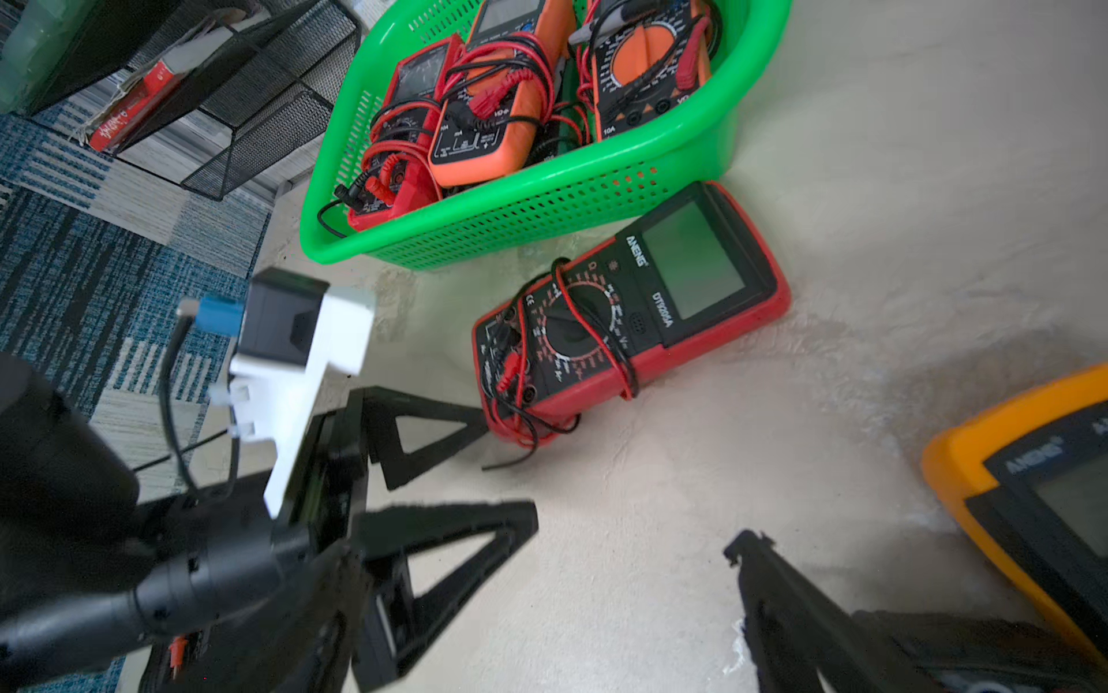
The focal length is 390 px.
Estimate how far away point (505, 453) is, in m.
0.283
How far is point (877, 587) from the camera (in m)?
0.165
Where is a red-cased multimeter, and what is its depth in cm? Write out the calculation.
Location: (682, 282)
Edges: (480, 387), (760, 237)
Size in the image = √((760 - 480)² + (387 - 237)²) = 318 px
Real size ≈ 18.2 cm
Distance from the camera = focal length × real size / size in the image = 390 × 18.2 / 318 = 22.3 cm
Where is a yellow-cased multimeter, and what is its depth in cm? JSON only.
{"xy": [1006, 474], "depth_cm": 12.9}
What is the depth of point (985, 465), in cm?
13.2
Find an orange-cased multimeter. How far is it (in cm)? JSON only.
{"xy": [498, 104], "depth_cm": 26.7}
